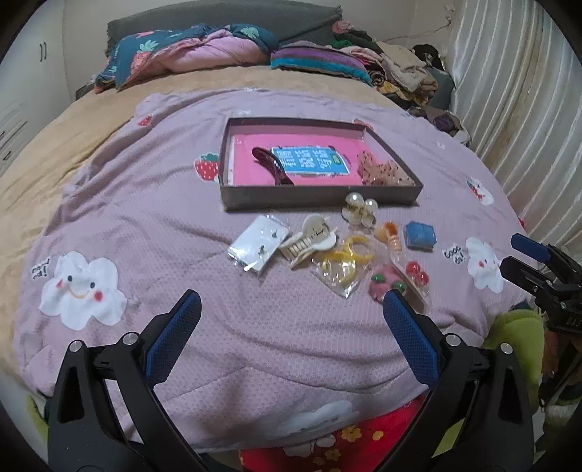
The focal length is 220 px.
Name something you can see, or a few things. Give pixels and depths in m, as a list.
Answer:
- shallow dark box [320, 202]: 0.290 m
- dark red hair clip [271, 165]: 0.318 m
- purple quilt [146, 218]: 0.235 m
- white earring card [256, 247]: 0.227 m
- bag [344, 263]: 0.234 m
- pearl clip [360, 210]: 0.273 m

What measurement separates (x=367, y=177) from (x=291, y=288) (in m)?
0.212

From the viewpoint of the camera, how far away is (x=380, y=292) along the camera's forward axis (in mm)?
211

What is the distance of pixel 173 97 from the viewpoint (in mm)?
510

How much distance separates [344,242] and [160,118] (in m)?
0.502

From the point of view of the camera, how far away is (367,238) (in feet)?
0.868

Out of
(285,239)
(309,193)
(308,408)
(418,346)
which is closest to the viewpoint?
(418,346)

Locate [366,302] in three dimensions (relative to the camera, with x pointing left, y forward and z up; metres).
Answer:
(-0.078, 0.213, -0.073)

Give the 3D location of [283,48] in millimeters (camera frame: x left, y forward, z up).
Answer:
(40, 987, 1078)

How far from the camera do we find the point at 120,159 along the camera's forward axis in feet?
0.974

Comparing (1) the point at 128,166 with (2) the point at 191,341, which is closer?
(2) the point at 191,341

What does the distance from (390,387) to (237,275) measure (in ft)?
0.684

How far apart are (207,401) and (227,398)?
1.8 cm

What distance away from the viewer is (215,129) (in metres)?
0.404

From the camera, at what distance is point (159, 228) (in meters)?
0.232

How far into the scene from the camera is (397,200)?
1.048 ft

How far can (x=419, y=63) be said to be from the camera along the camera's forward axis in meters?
1.304

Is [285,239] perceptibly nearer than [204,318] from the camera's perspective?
No
